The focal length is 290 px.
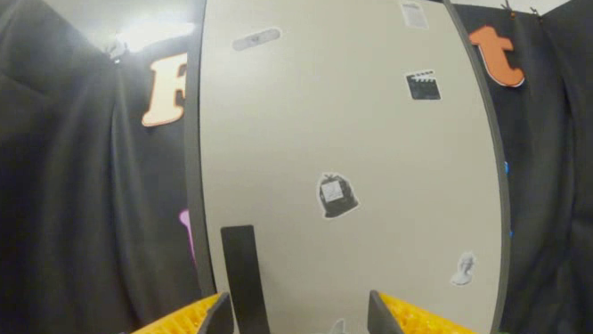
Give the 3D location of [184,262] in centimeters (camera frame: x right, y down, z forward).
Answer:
(-33.8, 32.2, 78.6)

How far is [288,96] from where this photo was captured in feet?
0.922

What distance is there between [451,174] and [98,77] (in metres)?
1.156

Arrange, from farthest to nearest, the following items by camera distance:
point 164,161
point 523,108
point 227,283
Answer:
1. point 164,161
2. point 523,108
3. point 227,283

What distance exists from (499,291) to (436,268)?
11.6 centimetres

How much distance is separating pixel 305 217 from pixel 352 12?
28.1 cm

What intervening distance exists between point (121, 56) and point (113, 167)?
56.8 centimetres

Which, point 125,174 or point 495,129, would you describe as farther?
point 125,174

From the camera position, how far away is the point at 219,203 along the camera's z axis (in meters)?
0.260

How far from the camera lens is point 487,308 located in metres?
0.259

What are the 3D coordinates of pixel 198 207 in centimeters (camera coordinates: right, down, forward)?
(-9.1, 4.2, 25.7)

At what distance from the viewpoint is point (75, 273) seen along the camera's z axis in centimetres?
61.7

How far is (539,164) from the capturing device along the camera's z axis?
2.064 feet

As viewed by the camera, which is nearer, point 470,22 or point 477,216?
point 477,216

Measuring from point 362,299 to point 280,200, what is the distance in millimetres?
140

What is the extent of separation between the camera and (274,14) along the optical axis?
0.980ft

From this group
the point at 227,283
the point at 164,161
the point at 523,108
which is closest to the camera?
the point at 227,283

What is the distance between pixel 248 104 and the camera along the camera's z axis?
0.908 ft

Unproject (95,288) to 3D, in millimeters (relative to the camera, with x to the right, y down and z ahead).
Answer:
(-618, 409, 658)

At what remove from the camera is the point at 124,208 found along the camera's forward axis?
79.5 cm

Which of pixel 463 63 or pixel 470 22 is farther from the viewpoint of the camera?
pixel 470 22

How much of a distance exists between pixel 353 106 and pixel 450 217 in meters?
0.167

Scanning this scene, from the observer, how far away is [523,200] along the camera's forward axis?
64.3cm
